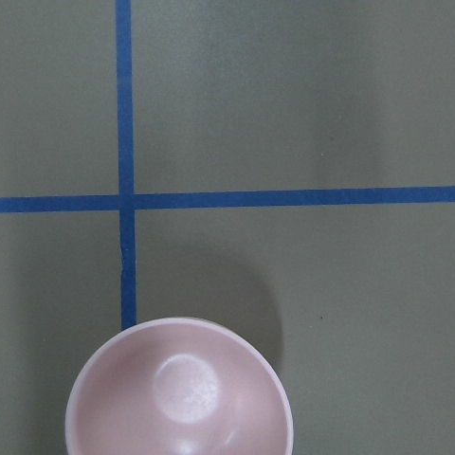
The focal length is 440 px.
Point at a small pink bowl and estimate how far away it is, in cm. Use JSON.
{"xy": [174, 386], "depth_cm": 28.1}
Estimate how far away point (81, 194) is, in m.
0.290
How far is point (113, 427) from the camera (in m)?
0.264
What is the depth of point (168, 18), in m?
0.284
